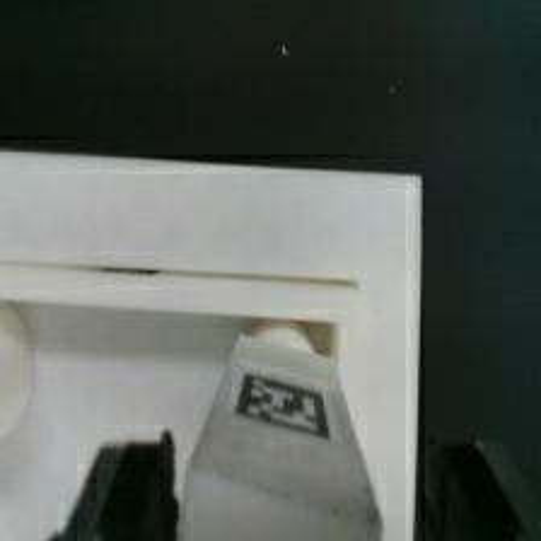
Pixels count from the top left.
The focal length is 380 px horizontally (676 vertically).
depth to the white panel near (218, 230) = 0.12 m
point (88, 56) camera range = 0.15 m
z offset point (76, 131) from point (88, 249) = 0.03 m
range point (88, 56) to the leg near (283, 399) = 0.12 m
the leg near (283, 399) z-depth = 0.09 m
measured depth of point (525, 377) = 0.16 m
